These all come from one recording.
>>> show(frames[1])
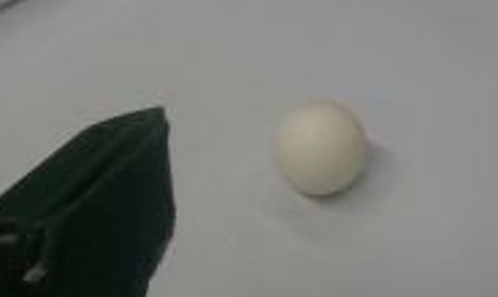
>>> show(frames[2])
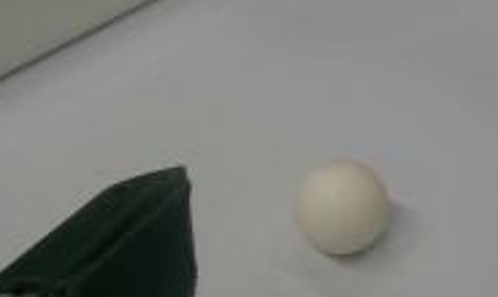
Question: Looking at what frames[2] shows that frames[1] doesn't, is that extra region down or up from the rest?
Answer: up

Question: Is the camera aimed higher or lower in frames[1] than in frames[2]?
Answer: lower

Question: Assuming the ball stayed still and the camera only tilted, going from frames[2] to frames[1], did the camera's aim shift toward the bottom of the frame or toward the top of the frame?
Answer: toward the bottom of the frame

